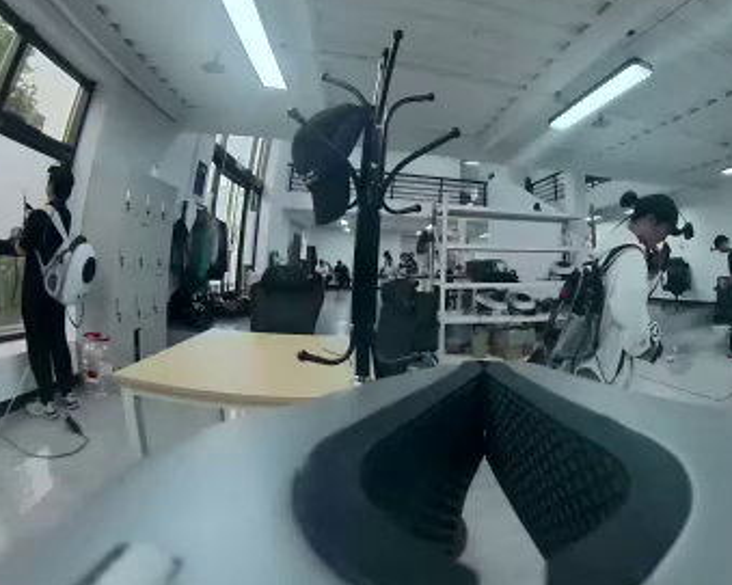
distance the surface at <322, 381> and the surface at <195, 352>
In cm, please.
69.6
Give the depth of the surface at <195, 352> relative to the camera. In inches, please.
64.4
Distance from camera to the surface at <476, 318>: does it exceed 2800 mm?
Yes.
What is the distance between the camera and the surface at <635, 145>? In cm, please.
286.9
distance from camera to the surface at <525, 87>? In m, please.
2.261
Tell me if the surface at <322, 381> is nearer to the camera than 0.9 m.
No.
